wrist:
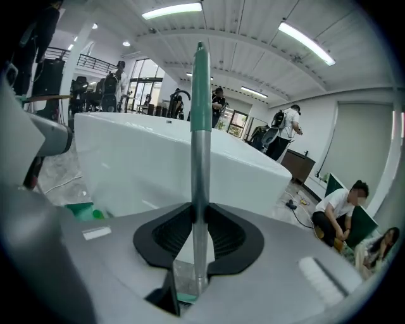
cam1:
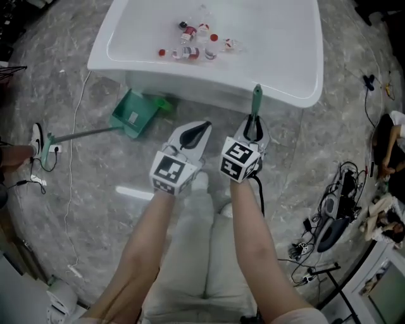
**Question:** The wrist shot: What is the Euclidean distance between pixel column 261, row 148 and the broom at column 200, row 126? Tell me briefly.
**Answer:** Looks like 151.1 in.

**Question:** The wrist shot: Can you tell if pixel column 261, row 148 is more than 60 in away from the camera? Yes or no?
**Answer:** Yes.

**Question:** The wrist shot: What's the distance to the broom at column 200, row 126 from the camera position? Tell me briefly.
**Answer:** That's 3.8 in.

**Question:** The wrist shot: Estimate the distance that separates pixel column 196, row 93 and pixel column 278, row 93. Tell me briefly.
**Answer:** Close to 183.9 in.

